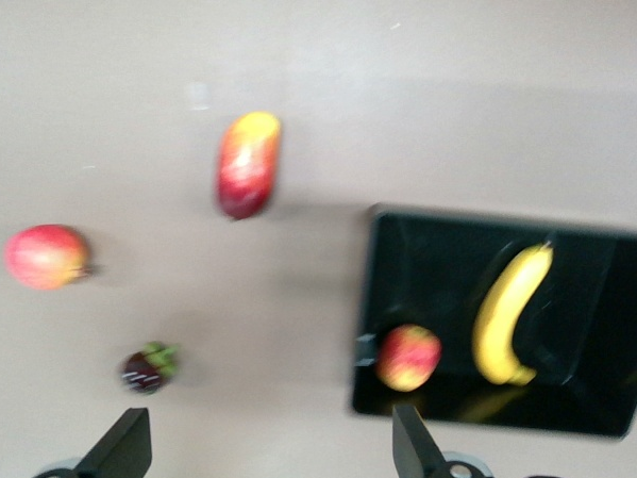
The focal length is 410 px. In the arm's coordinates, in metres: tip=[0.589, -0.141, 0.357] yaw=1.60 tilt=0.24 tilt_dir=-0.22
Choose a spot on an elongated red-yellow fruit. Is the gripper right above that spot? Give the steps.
Elongated red-yellow fruit: at (247, 163)
Going straight down, the gripper lands at: (308, 217)
Offset right in the image ≈ -0.062 m
Offset up in the image ≈ 0.070 m
Image right, in the arm's axes = (cos(yaw), sin(yaw)) = (cos(1.60), sin(1.60)) = (-0.029, 1.000)
Image up, in the arm's axes = (-sin(yaw), cos(yaw)) = (-1.000, -0.029)
Move = offset right × image right + offset up × image up = -0.062 × (-0.029, 1.000) + 0.070 × (-1.000, -0.029) = (-0.068, -0.064) m
Goal = tip + move = (0.589, -0.141) + (-0.068, -0.064) = (0.521, -0.205) m
Distance to move = √((-0.068)² + (-0.064)²) = 0.093 m
Lined up (within 0.02 m)? 0.093 ≥ 0.02, so no
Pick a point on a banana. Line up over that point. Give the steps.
Banana: at (509, 314)
Going straight down, the gripper lands at: (308, 217)
Offset right in the image ≈ 0.247 m
Offset up in the image ≈ -0.116 m
Image right, in the arm's axes = (cos(yaw), sin(yaw)) = (cos(1.60), sin(1.60)) = (-0.029, 1.000)
Image up, in the arm's axes = (-sin(yaw), cos(yaw)) = (-1.000, -0.029)
Move = offset right × image right + offset up × image up = 0.247 × (-0.029, 1.000) + (-0.116) × (-1.000, -0.029) = (0.109, 0.250) m
Goal = tip + move = (0.589, -0.141) + (0.109, 0.250) = (0.698, 0.109) m
Distance to move = √(0.109² + 0.250²) = 0.273 m
Lined up before the move (within 0.02 m)? 0.273 ≥ 0.02, so no
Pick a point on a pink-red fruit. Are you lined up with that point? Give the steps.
Pink-red fruit: at (47, 256)
Going straight down, the gripper lands at: (308, 217)
Offset right in the image ≈ -0.300 m
Offset up in the image ≈ -0.030 m
Image right, in the arm's axes = (cos(yaw), sin(yaw)) = (cos(1.60), sin(1.60)) = (-0.029, 1.000)
Image up, in the arm's axes = (-sin(yaw), cos(yaw)) = (-1.000, -0.029)
Move = offset right × image right + offset up × image up = -0.300 × (-0.029, 1.000) + (-0.030) × (-1.000, -0.029) = (0.039, -0.299) m
Goal = tip + move = (0.589, -0.141) + (0.039, -0.299) = (0.628, -0.440) m
Distance to move = √(0.039² + (-0.299)²) = 0.302 m
Lined up (within 0.02 m)? 0.302 ≥ 0.02, so no
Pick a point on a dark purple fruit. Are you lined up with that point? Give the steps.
Dark purple fruit: at (148, 367)
Going straight down, the gripper lands at: (308, 217)
Offset right in the image ≈ -0.208 m
Offset up in the image ≈ -0.186 m
Image right, in the arm's axes = (cos(yaw), sin(yaw)) = (cos(1.60), sin(1.60)) = (-0.029, 1.000)
Image up, in the arm's axes = (-sin(yaw), cos(yaw)) = (-1.000, -0.029)
Move = offset right × image right + offset up × image up = -0.208 × (-0.029, 1.000) + (-0.186) × (-1.000, -0.029) = (0.192, -0.203) m
Goal = tip + move = (0.589, -0.141) + (0.192, -0.203) = (0.781, -0.344) m
Distance to move = √(0.192² + (-0.203)²) = 0.279 m
Lined up (within 0.02 m)? 0.279 ≥ 0.02, so no
